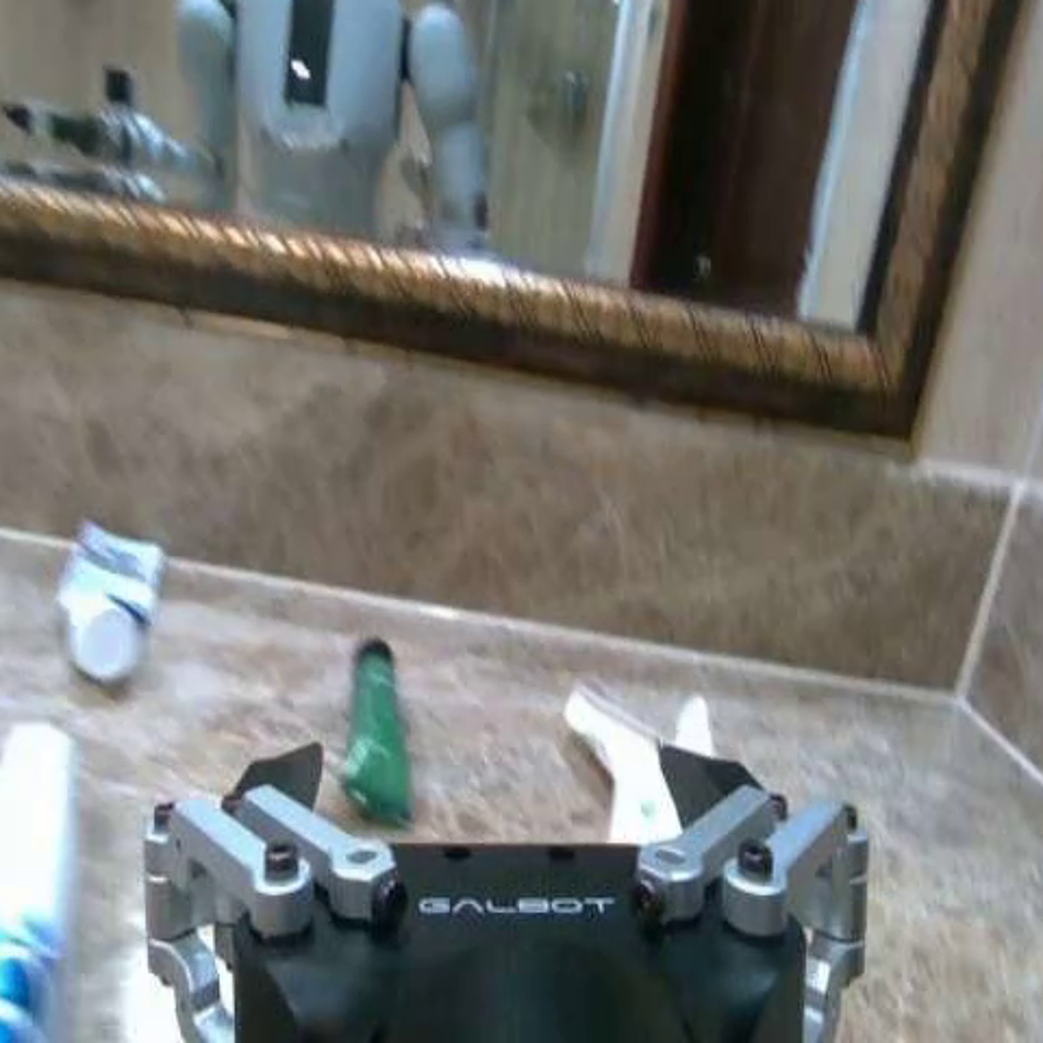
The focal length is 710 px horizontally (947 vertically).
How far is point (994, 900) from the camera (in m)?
0.334
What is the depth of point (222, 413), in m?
0.469
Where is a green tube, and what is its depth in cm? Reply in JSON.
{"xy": [374, 737], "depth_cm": 32.9}
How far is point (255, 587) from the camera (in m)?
0.477
